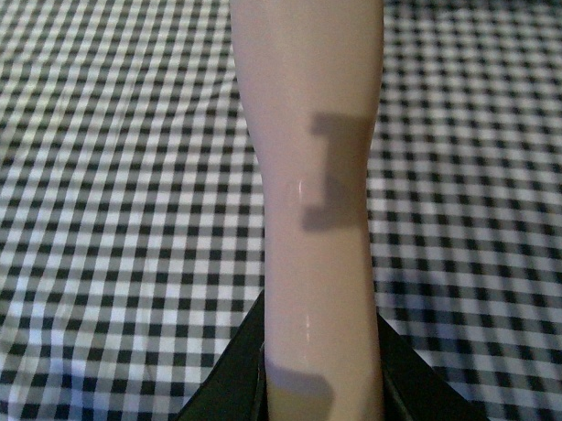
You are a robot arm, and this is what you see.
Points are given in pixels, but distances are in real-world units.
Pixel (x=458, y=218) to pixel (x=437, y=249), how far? Around 3.5 centimetres, point to point.
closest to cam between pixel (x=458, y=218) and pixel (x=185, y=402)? Pixel (x=185, y=402), it seems.
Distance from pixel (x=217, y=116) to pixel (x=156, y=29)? Just about 14.2 centimetres.
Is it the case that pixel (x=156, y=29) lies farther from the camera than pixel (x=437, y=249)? Yep
